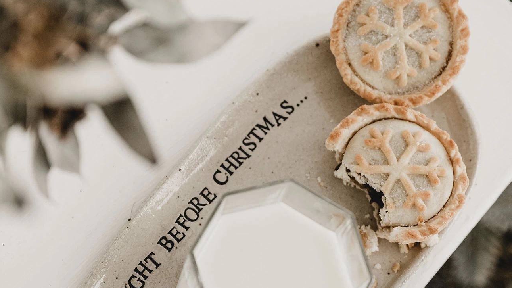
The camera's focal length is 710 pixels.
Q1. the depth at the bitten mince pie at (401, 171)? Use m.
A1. 0.322 m, roughly.

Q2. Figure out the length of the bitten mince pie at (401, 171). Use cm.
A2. It's about 6.7 cm long.

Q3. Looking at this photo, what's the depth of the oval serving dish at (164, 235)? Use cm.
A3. Somewhere near 33.2 cm.

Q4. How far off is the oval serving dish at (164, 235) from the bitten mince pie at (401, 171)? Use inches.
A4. Straight line: 4.4 in.

